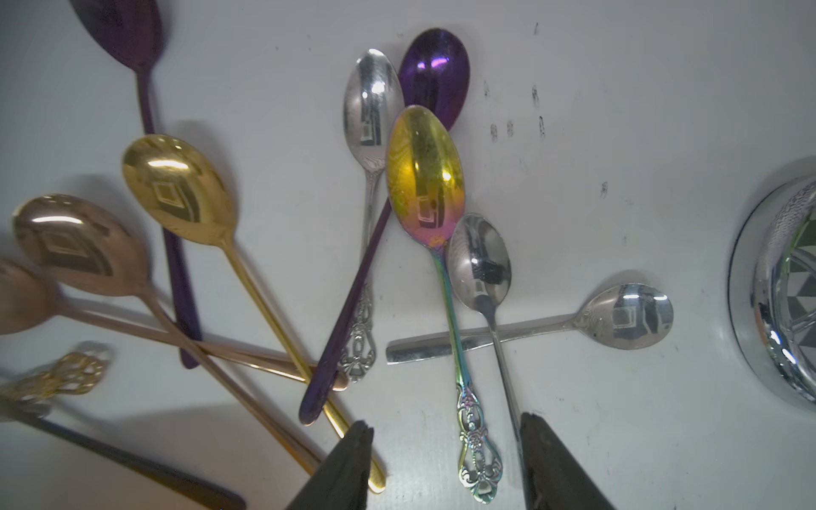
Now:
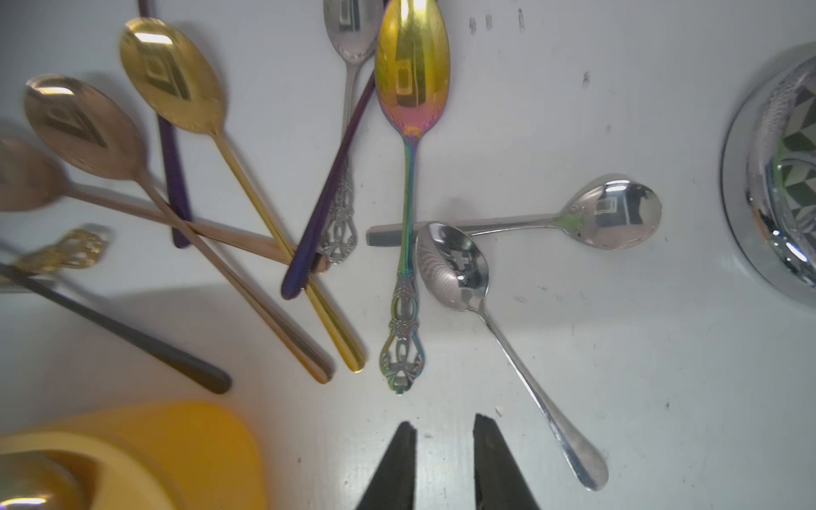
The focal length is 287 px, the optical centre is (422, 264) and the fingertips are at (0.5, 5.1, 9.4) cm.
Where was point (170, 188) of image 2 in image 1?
[177, 304]
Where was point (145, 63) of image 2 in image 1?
[156, 189]
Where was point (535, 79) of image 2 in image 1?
[555, 187]
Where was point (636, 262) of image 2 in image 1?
[651, 367]
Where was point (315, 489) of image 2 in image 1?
out of view
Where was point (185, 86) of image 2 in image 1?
[196, 206]
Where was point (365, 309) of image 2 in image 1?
[385, 425]
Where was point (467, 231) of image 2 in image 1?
[487, 340]
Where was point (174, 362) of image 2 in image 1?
[183, 489]
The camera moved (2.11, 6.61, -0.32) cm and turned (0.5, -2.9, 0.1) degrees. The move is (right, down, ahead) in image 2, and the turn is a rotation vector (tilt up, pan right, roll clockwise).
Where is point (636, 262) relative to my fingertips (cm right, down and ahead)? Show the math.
Match in image 1: (651, 367)
Lens distortion: small
Without the rotation = (651, 367) rotated by (-0.5, 2.9, -0.1) degrees = (677, 374)
Shift in y = 374 - 262 = 112 px
Pixels from centre = 374 - 264 = 110 px
Depth = (focal length × move down - pixels from centre × move ahead) / shift = (287 × 6.61 - 110 × (-0.32)) / 112 = (1897.07 - (-35.2)) / 112 = 1932.27 / 112 = 17.3 cm
Right of the camera = (x - centre x) × depth / focal length = (636 - 422) × 17.3 / 287 = 12.9 cm
Down from the camera = (y - centre y) × depth / focal length = (262 - 264) × 17.3 / 287 = -0.1 cm
Offset = (right, down, depth) - fingertips = (12.9, -0.1, 17.3) - (0.5, 5.1, 9.4) = (12.4, -5.2, 7.9) cm
If I closed now, would that point be between the fingertips? no
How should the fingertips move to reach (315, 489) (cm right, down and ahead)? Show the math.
Match in image 1: out of view, so can't triangulate
Depth by eye ≈ 16.6 cm
Right of the camera ≈ -6.3 cm
Down from the camera ≈ 12.2 cm
Offset = (right, down, depth) - fingertips = (-6.3, 12.2, 16.6) - (0.5, 5.1, 9.4) = (-6.8, 7.1, 7.2) cm
If I closed now, would that point be between the fingertips? no
